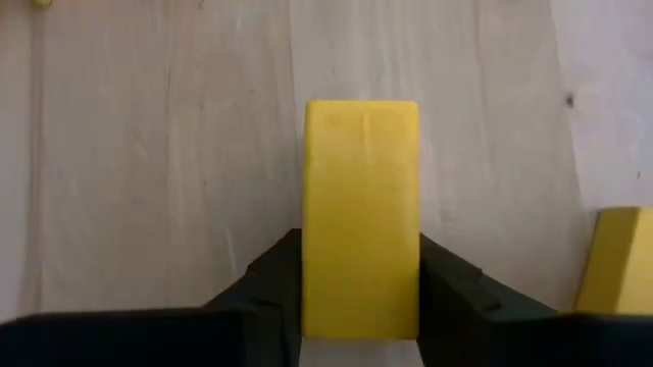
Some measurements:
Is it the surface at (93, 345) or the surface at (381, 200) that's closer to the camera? The surface at (93, 345), it seems.
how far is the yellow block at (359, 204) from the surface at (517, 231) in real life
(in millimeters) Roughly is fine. Best guess: 56 mm.
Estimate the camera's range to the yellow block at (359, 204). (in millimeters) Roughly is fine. Maybe 78 mm.
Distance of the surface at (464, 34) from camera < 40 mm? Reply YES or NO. NO.
